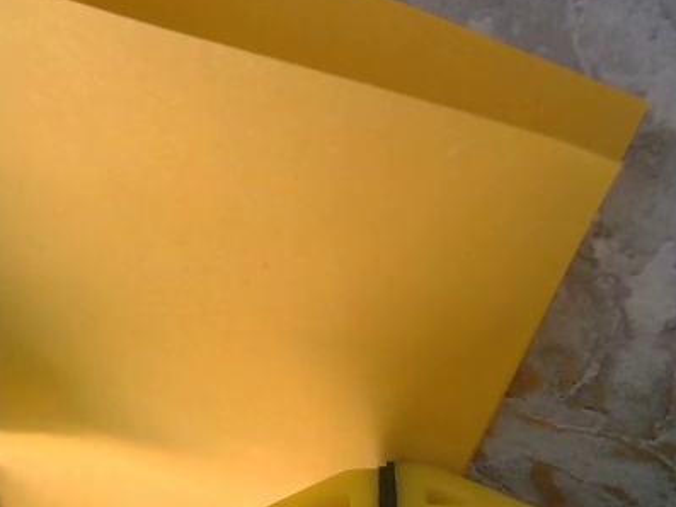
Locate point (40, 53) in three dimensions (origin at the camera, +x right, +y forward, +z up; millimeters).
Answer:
(-38, 88, 26)

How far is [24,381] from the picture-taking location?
126 millimetres

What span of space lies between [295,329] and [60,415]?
0.061 metres

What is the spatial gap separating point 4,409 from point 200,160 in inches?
3.15

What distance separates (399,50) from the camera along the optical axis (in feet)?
0.243

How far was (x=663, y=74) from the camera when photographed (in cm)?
6.4

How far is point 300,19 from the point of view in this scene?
78 mm

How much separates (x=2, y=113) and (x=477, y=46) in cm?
6.6

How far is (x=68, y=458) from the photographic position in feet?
0.429

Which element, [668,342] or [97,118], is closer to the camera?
[668,342]

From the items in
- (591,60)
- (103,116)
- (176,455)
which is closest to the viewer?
(591,60)

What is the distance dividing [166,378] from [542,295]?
6.1cm

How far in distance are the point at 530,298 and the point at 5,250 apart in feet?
0.271

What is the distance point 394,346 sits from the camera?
0.084 meters

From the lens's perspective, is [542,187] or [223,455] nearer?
[542,187]

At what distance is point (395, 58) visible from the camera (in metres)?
0.074

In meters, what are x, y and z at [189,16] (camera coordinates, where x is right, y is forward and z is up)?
(-0.018, 0.082, 0.029)

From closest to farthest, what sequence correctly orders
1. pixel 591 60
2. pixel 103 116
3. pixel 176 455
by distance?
pixel 591 60, pixel 103 116, pixel 176 455

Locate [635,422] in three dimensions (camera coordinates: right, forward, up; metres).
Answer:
(0.034, 0.073, -0.019)

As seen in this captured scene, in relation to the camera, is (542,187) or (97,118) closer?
(542,187)

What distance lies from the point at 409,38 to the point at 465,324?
0.111ft

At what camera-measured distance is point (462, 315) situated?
7.8 centimetres

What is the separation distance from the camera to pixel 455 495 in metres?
0.080
